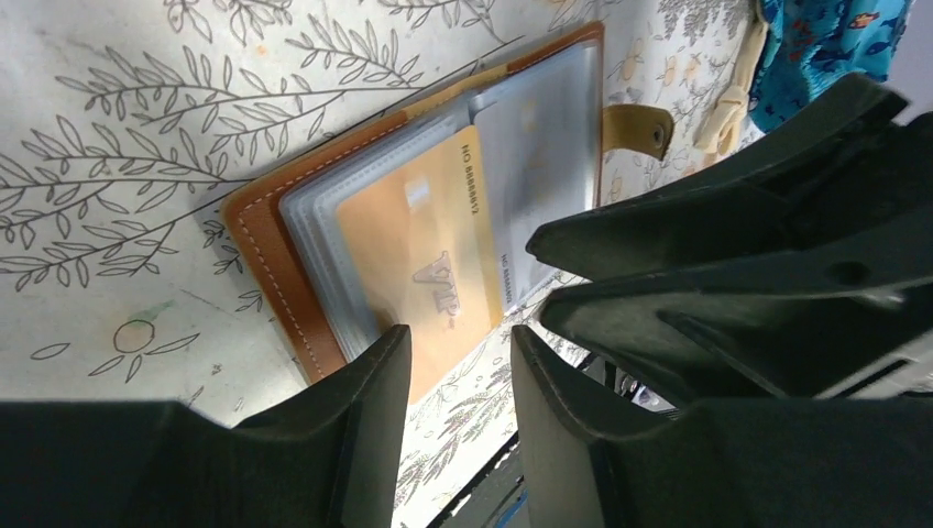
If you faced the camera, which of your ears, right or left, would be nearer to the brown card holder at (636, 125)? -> left
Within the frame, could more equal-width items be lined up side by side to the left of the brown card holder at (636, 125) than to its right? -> yes
